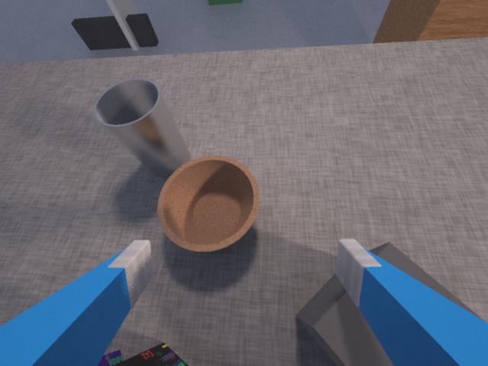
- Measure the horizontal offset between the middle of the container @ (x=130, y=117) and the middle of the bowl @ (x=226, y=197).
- 92 millimeters
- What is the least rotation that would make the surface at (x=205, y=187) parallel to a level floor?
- 60 deg
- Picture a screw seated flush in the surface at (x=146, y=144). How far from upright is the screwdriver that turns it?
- 88 deg
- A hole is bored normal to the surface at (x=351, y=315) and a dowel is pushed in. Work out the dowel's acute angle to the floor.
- 90 deg
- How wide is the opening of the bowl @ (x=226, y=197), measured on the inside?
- 76 millimeters
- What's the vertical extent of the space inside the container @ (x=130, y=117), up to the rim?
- 84 millimeters
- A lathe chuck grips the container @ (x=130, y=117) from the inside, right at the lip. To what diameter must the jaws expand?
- 51 millimeters
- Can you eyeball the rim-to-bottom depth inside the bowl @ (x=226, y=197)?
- 35 millimeters
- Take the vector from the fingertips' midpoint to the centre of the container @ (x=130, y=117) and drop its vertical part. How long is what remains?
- 157 millimeters
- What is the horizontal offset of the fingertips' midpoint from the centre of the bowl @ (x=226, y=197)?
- 65 millimeters
